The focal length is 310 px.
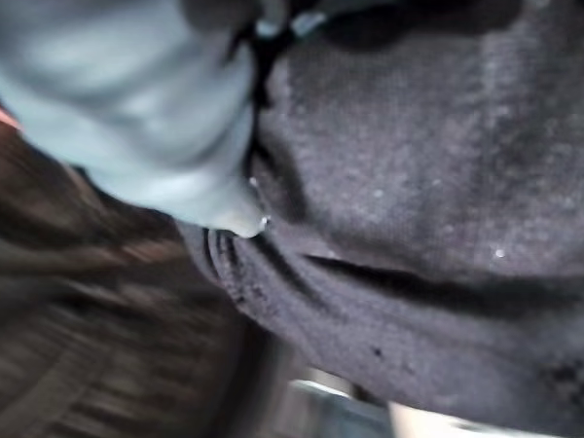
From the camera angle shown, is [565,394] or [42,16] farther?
[565,394]

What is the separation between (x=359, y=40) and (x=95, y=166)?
6.9 centimetres

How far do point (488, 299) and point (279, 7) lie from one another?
0.262 ft

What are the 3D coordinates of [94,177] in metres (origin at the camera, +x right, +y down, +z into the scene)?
(-0.052, -0.011, 0.079)

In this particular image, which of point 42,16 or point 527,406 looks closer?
point 42,16

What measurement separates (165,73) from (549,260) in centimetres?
8.6

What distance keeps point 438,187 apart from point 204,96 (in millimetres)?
54

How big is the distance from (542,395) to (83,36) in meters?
0.126

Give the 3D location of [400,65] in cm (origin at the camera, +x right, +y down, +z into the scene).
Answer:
(2.2, -3.1, 6.6)

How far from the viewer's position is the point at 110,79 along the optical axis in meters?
0.060

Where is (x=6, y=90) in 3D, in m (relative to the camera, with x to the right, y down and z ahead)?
(-0.057, -0.026, 0.059)

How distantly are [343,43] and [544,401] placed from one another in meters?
0.097

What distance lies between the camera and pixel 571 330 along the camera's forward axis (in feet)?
0.221

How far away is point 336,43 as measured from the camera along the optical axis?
0.070m

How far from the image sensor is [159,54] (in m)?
0.061

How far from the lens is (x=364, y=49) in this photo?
0.223ft

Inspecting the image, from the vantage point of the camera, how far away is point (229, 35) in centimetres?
6.8

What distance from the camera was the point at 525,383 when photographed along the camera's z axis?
3.03 inches

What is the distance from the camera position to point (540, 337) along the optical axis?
69mm

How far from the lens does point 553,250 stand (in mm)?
63
